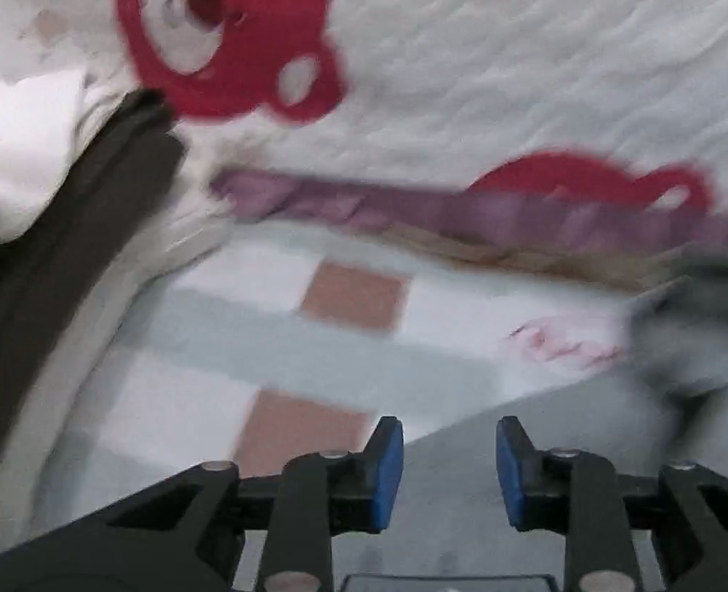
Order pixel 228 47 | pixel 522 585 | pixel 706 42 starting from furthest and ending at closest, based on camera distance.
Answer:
pixel 228 47
pixel 706 42
pixel 522 585

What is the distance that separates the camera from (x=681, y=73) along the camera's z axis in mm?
302

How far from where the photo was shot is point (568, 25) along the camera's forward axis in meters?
0.306

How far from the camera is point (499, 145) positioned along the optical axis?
14.36 inches

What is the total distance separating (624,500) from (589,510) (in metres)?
0.013

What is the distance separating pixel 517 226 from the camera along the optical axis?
0.397 meters

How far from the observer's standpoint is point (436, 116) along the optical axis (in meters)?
0.362

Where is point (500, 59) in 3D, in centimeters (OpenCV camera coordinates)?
(8.6, -15.9, 33.0)

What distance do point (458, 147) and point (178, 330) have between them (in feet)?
0.736

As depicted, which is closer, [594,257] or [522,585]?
[522,585]

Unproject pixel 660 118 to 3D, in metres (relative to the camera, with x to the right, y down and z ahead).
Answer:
(0.202, -0.128, 0.325)

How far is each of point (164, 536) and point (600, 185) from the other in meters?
0.374

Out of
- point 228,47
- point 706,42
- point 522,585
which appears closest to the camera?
point 522,585

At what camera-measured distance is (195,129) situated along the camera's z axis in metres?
0.394

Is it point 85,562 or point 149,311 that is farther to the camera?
point 149,311

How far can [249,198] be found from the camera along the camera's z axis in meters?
0.414

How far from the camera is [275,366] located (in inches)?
12.24

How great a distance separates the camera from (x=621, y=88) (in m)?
0.320

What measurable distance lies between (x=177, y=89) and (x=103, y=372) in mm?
225

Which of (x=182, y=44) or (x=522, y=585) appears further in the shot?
(x=182, y=44)

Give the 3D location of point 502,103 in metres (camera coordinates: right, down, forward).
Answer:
(0.091, -0.132, 0.347)

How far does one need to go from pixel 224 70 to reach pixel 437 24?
0.512 feet

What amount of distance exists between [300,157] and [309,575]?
1.189ft
